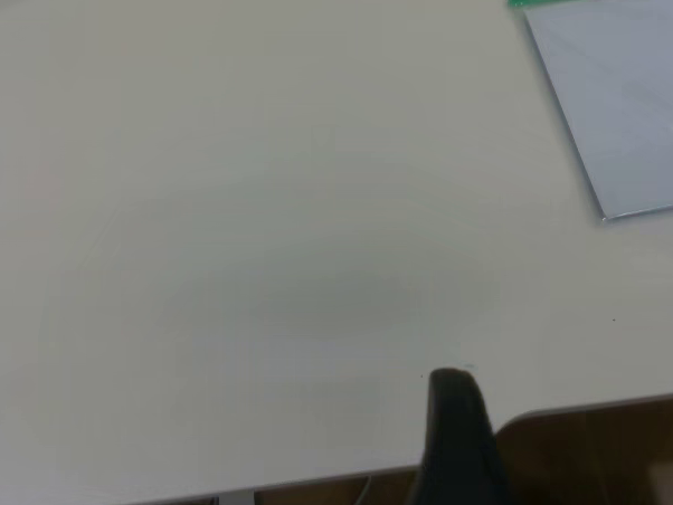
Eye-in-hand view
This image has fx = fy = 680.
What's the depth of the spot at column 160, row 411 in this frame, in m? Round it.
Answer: ~0.43 m
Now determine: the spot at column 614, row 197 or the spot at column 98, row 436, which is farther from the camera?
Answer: the spot at column 614, row 197
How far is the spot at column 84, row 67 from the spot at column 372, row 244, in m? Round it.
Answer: ~0.28 m
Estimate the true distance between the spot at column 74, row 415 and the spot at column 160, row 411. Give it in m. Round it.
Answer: ~0.05 m
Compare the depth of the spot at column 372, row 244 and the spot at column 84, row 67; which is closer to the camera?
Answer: the spot at column 372, row 244
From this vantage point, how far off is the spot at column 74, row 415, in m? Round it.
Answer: ~0.43 m
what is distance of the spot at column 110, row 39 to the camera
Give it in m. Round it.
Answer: ~0.57 m
